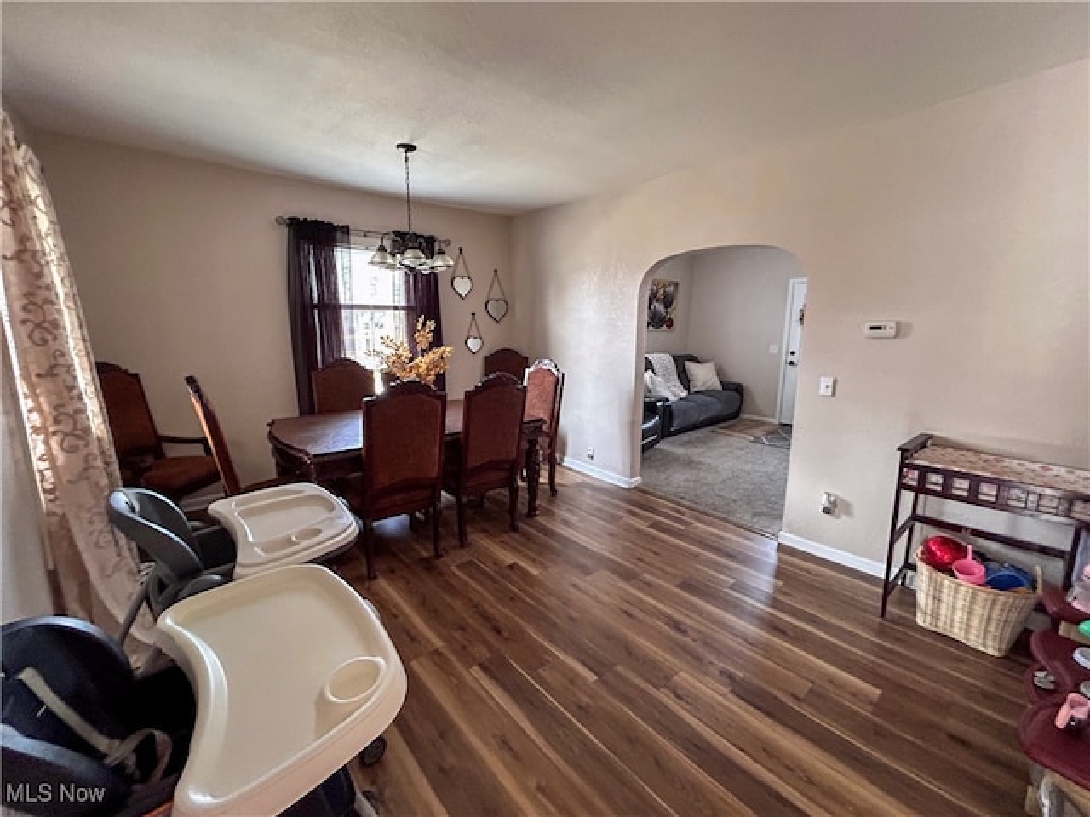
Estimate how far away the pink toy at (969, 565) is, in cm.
210.0
